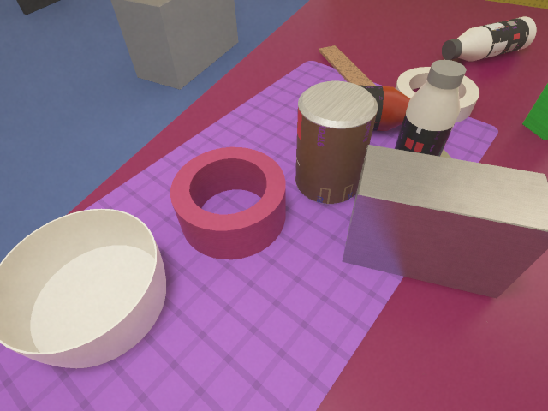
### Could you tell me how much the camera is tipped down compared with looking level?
50°

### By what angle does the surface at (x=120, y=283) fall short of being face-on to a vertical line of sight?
0°

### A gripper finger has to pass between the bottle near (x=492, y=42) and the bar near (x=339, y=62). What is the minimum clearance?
6 inches

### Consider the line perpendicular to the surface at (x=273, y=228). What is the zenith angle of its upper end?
90°

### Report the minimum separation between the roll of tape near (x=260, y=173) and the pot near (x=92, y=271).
1 inch

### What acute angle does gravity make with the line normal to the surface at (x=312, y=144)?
90°

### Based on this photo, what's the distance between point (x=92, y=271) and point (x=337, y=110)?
11 inches

